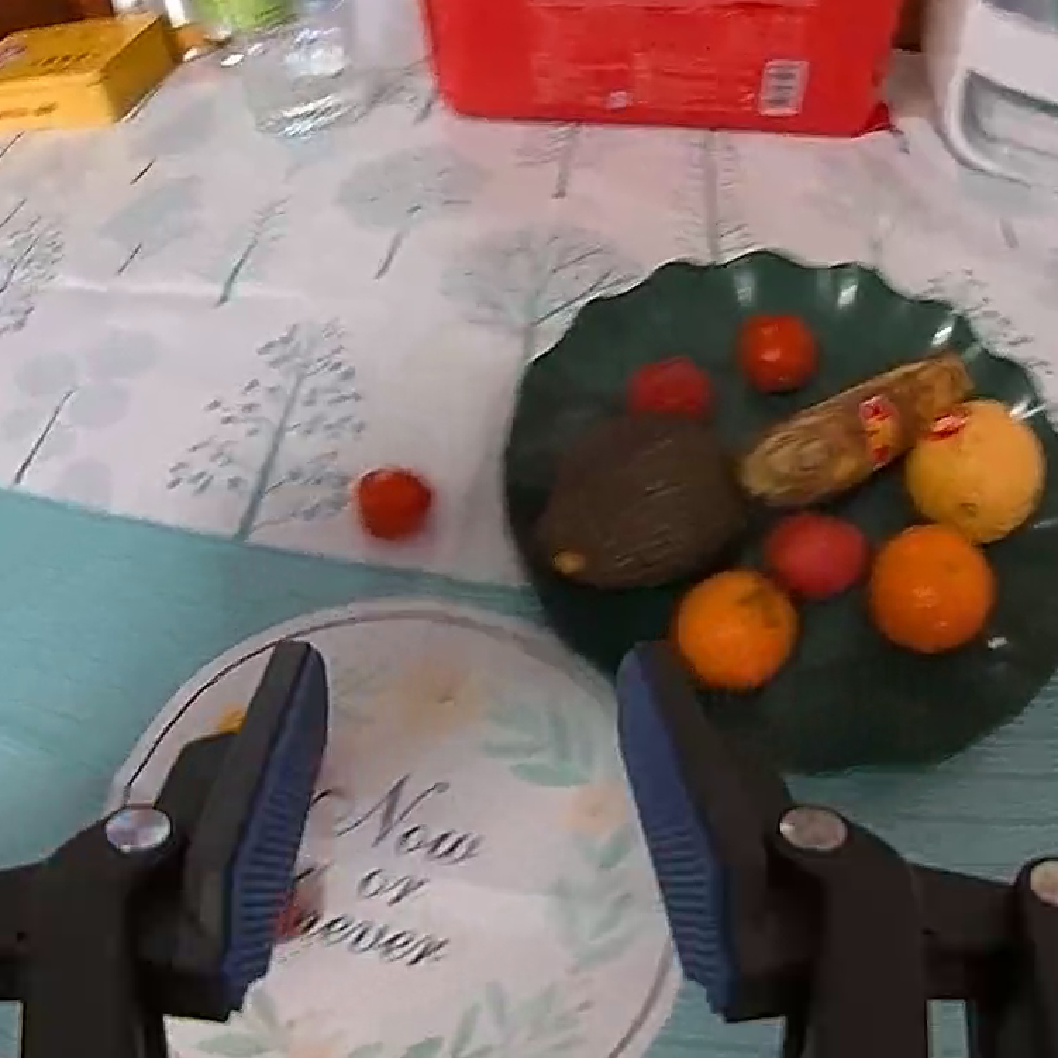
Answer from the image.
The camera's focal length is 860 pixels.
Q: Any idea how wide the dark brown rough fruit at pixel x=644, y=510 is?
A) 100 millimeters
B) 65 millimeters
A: B) 65 millimeters
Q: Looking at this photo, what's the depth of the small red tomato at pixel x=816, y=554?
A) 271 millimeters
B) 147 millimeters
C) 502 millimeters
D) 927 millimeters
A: A) 271 millimeters
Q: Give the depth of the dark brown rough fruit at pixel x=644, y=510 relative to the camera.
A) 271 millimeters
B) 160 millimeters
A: A) 271 millimeters
